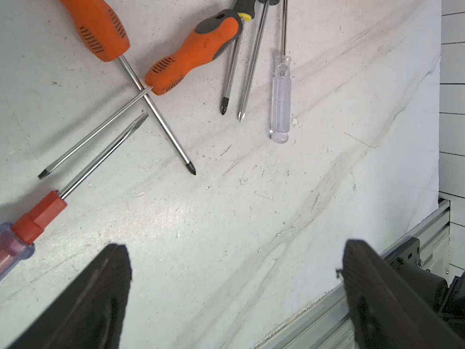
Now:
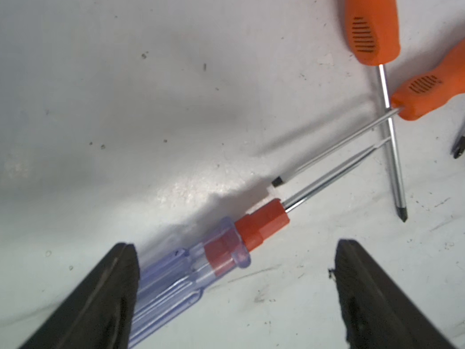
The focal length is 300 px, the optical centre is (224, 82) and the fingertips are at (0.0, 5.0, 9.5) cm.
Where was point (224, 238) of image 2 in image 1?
out of view
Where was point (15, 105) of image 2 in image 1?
out of view
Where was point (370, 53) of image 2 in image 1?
[103, 52]
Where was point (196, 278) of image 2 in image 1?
out of view
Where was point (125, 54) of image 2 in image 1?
out of view
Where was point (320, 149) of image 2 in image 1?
[87, 137]
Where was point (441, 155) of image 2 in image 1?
[212, 115]
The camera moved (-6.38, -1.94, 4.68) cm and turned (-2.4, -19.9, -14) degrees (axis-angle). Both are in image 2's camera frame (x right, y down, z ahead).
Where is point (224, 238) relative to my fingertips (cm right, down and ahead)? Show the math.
In image 1: out of view, so can't triangulate
Estimated depth ≈ 12.6 cm
Right of the camera ≈ 0.0 cm
Down from the camera ≈ 6.1 cm
Offset = (right, down, depth) − fingertips = (0.0, 6.1, 12.6) − (0.0, 5.0, 9.5) = (0.0, 1.1, 3.1) cm
Between the fingers? no
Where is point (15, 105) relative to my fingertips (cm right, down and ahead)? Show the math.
In image 1: out of view, so can't triangulate
Estimated depth ≈ 10.2 cm
Right of the camera = (x − centre x) × depth ÷ focal length = (15 − 224) × 10.2 ÷ 300 = -7.1 cm
Down from the camera = (y − centre y) × depth ÷ focal length = (105 − 82) × 10.2 ÷ 300 = 0.8 cm
Offset = (right, down, depth) − fingertips = (-7.1, 0.8, 10.2) − (0.0, 5.0, 9.5) = (-7.1, -4.2, 0.7) cm
Between the fingers? no
